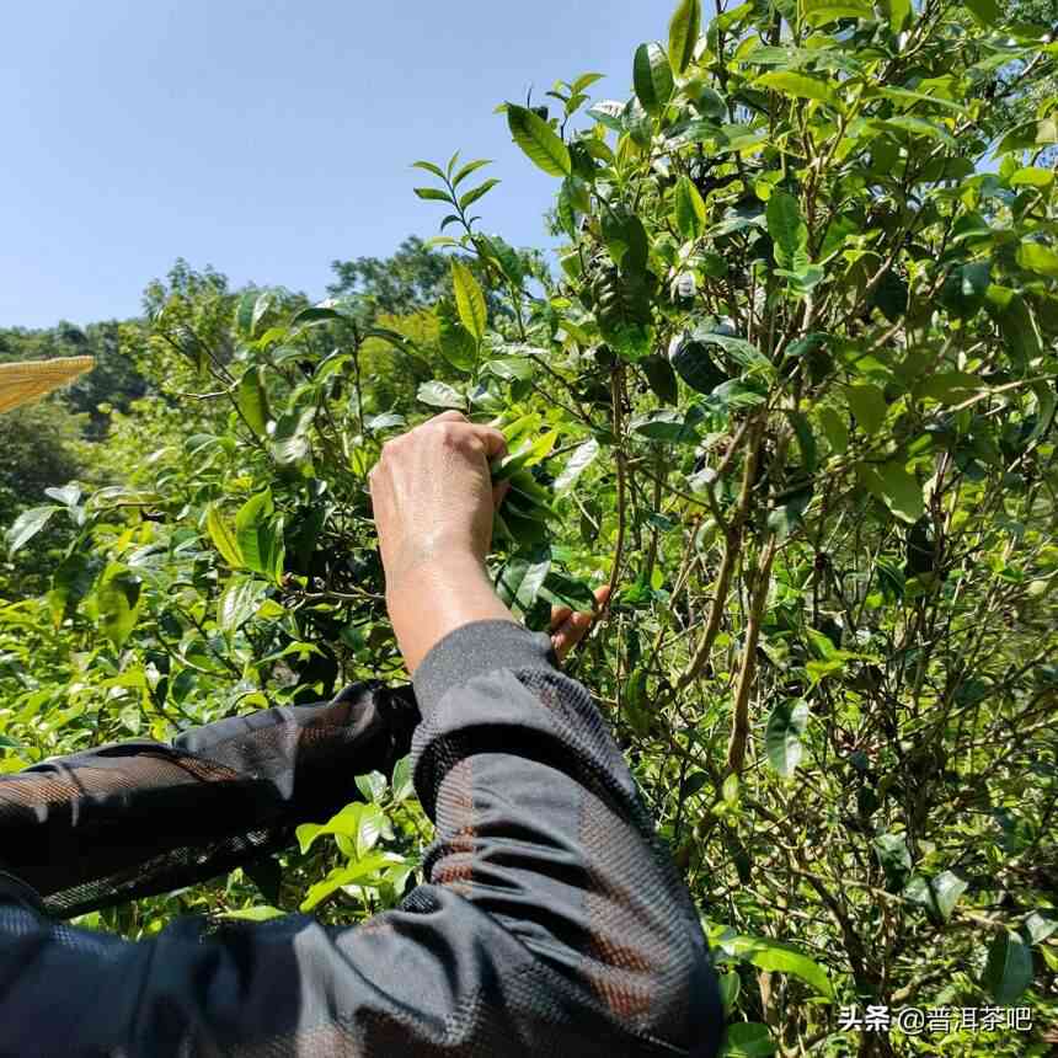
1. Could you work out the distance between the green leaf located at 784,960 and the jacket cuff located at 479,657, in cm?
39.3 cm.
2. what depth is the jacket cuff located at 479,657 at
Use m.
0.854 m.
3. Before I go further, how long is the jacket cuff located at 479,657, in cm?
8.8 cm.
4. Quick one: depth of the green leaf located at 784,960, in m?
1.059 m.
